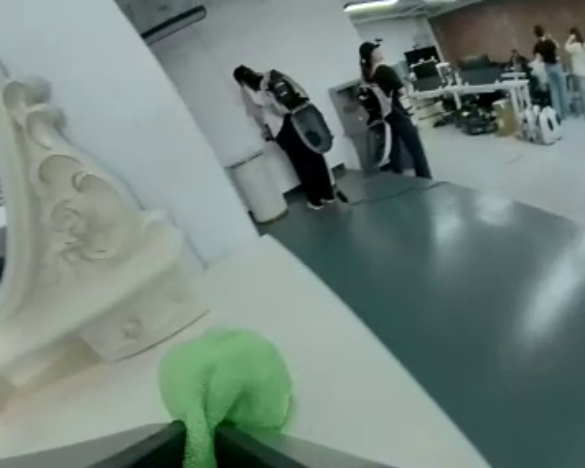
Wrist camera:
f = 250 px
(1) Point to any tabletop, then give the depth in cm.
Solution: (336, 350), 18.5 cm
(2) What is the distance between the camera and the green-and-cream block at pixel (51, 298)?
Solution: I can't tell, because I don't see any green-and-cream block.
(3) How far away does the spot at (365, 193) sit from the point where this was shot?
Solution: 257.0 cm
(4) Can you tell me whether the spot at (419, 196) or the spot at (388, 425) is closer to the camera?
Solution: The spot at (388, 425)
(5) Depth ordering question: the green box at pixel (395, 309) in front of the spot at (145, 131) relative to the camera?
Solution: I don't see any green box in this image.
